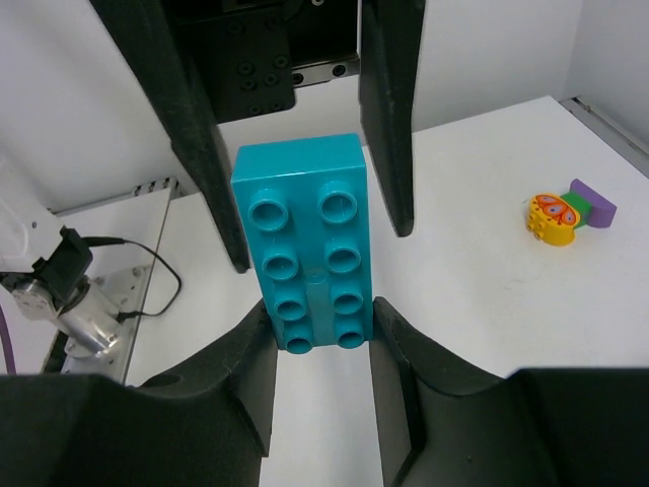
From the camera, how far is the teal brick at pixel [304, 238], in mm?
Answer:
102
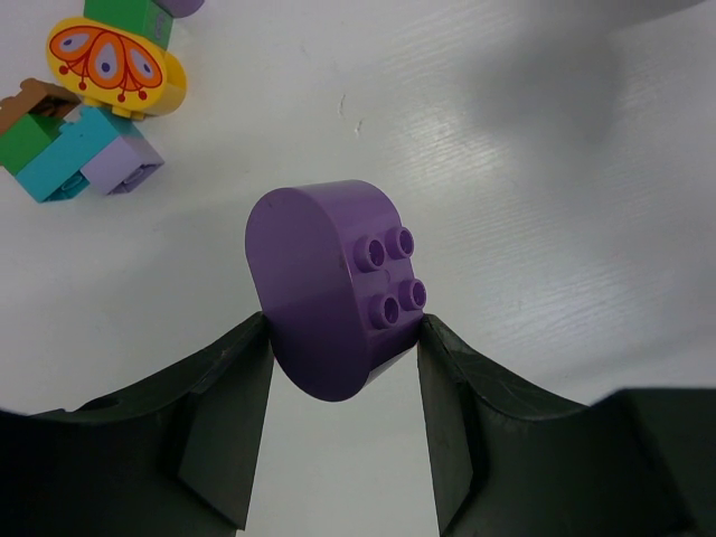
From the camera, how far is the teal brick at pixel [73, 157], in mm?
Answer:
243
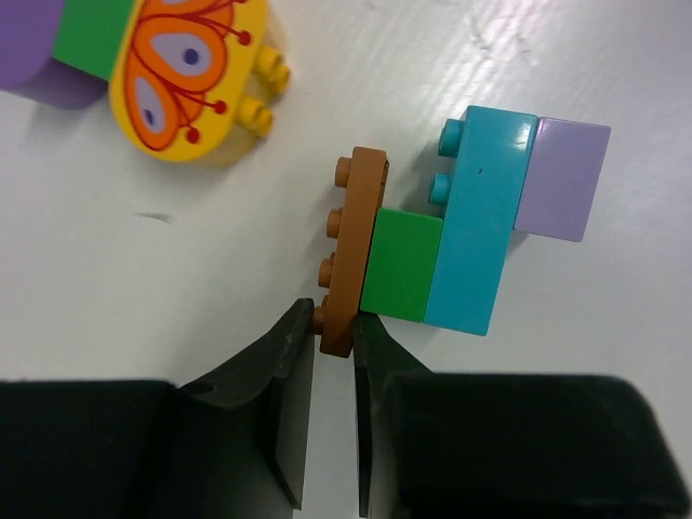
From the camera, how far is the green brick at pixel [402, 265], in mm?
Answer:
121
